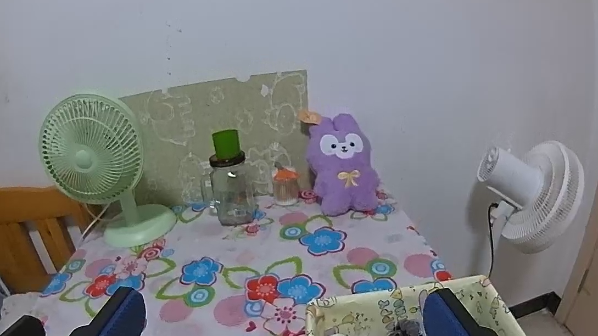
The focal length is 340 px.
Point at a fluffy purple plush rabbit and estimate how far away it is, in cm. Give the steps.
Pixel: (344, 167)
Opposite edges: (312, 172), (371, 159)
Span in the image = √((371 − 312)² + (172 − 159)²) = 60 px
Physical span ≈ 12.5 cm
Depth = focal length × physical span ÷ span in the image = 340 × 12.5 ÷ 60 = 70.8 cm
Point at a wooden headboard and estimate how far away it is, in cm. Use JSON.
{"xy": [0, 230], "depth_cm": 77.0}
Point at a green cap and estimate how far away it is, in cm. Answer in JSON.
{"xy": [225, 145], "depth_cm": 63.4}
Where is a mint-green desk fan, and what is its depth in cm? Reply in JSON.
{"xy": [99, 164], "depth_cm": 53.0}
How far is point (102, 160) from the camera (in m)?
0.530
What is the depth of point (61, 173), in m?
0.536
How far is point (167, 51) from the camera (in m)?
0.670
